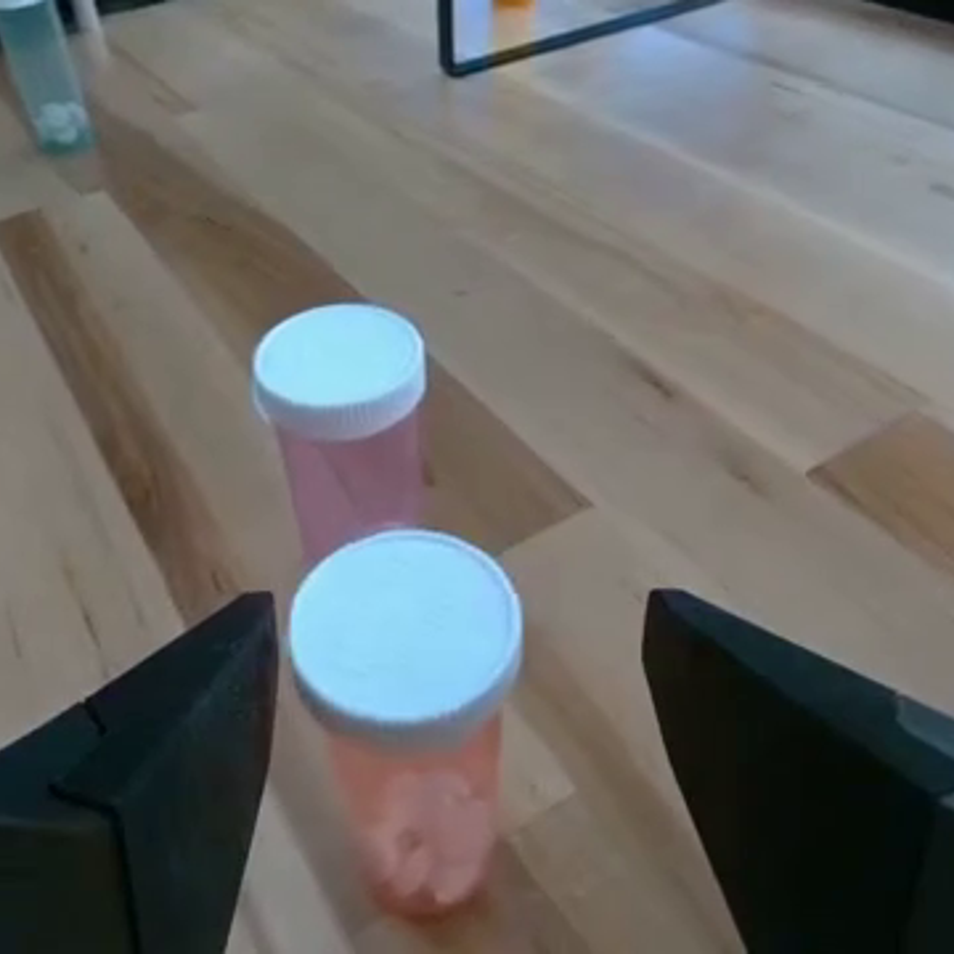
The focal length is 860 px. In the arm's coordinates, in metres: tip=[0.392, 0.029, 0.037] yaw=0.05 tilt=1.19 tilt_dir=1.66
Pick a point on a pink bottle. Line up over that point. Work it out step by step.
Pink bottle: at (343, 427)
Going straight down, the gripper lands at: (477, 622)
Error right in the picture ≈ -0.018 m
Error up in the picture ≈ 0.030 m
Picture right, in the arm's axes = (cos(yaw), sin(yaw)) = (cos(0.05), sin(0.05)) = (0.999, 0.050)
Picture up, in the arm's axes = (-sin(yaw), cos(yaw)) = (-0.050, 0.999)
Move = error right × picture right + error up × picture up = -0.018 × (0.999, 0.050) + 0.030 × (-0.050, 0.999) = (-0.019, 0.029) m
Target = tip + move = (0.392, 0.029) + (-0.019, 0.029) = (0.373, 0.058) m
Distance to move = √((-0.019)² + 0.029²) = 0.035 m
Lined up before the move (within 0.02 m)? 0.035 ≥ 0.02, so no
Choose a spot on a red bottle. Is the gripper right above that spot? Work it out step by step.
Red bottle: at (404, 714)
Going straight down, the gripper lands at: (477, 622)
Error right in the picture ≈ -0.009 m
Error up in the picture ≈ -0.020 m
Picture right, in the arm's axes = (cos(yaw), sin(yaw)) = (cos(0.05), sin(0.05)) = (0.999, 0.050)
Picture up, in the arm's axes = (-sin(yaw), cos(yaw)) = (-0.050, 0.999)
Move = error right × picture right + error up × picture up = -0.009 × (0.999, 0.050) + (-0.020) × (-0.050, 0.999) = (-0.008, -0.020) m
Target = tip + move = (0.392, 0.029) + (-0.008, -0.020) = (0.384, 0.009) m
Distance to move = √((-0.008)² + (-0.020)²) = 0.022 m
Lined up (within 0.02 m)? 0.022 ≥ 0.02, so no
